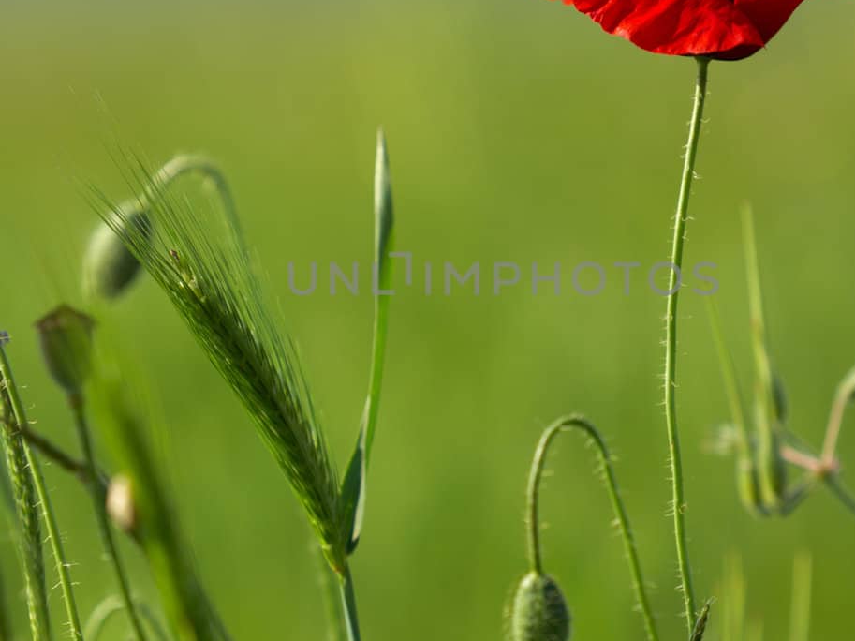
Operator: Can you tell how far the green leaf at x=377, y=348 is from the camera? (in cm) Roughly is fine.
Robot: From the lens, the green leaf at x=377, y=348 is about 35 centimetres away.
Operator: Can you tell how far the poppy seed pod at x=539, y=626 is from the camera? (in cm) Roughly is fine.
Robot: From the lens, the poppy seed pod at x=539, y=626 is about 38 centimetres away.
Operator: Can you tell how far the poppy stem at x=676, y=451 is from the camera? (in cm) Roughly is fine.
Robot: From the lens, the poppy stem at x=676, y=451 is about 34 centimetres away.
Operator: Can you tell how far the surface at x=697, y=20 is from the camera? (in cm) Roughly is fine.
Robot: From the lens, the surface at x=697, y=20 is about 36 centimetres away.
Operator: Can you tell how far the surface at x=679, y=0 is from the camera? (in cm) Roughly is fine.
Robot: From the lens, the surface at x=679, y=0 is about 36 centimetres away.
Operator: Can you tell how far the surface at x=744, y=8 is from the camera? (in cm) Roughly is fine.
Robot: From the lens, the surface at x=744, y=8 is about 36 centimetres away.
